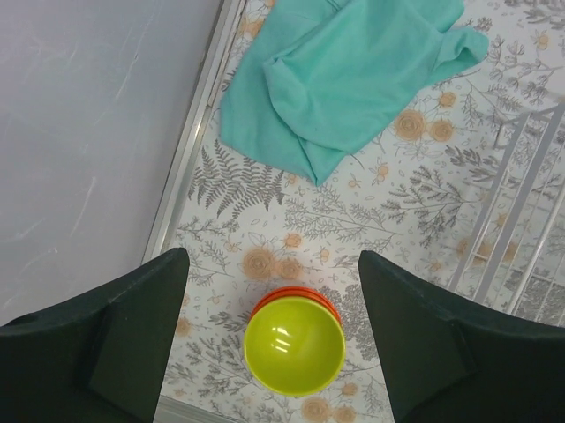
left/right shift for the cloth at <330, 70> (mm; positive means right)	66
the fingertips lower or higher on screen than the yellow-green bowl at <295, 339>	higher
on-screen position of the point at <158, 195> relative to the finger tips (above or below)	above
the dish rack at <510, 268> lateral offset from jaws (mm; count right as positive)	302
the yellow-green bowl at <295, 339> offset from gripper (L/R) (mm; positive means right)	25
